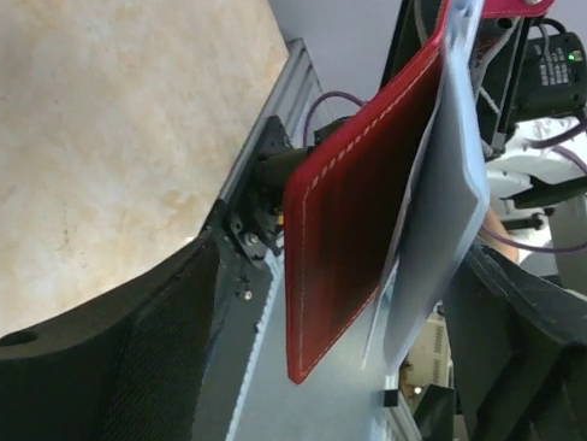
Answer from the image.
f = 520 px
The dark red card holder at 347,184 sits 3.6 cm from the gripper's fingertips.
